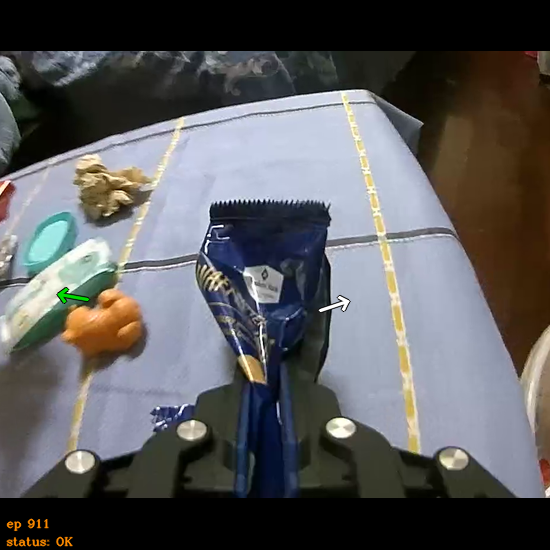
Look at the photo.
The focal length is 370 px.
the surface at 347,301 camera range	6.8 inches
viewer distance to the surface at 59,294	7.5 inches
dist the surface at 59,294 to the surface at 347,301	6.5 inches
